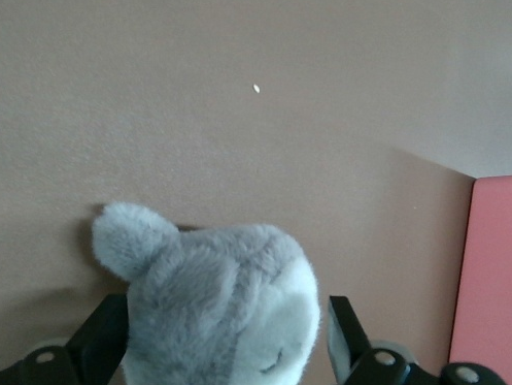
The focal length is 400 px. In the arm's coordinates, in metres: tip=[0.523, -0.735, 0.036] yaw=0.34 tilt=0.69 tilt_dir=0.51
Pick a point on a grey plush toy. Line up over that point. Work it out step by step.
Grey plush toy: at (218, 303)
Where the gripper would land: (227, 323)
Gap right in the image ≈ -0.017 m
Gap up in the image ≈ 0.015 m
Image right, in the arm's axes = (cos(yaw), sin(yaw)) = (cos(0.34), sin(0.34)) = (0.943, 0.333)
Image up, in the arm's axes = (-sin(yaw), cos(yaw)) = (-0.333, 0.943)
Move = gap right × image right + gap up × image up = -0.017 × (0.943, 0.333) + 0.015 × (-0.333, 0.943) = (-0.021, 0.008) m
New position = tip + move = (0.523, -0.735) + (-0.021, 0.008) = (0.502, -0.727) m
Distance to move = √((-0.021)² + 0.008²) = 0.022 m
Lined up before the move (within 0.02 m)? 0.022 ≥ 0.02, so no
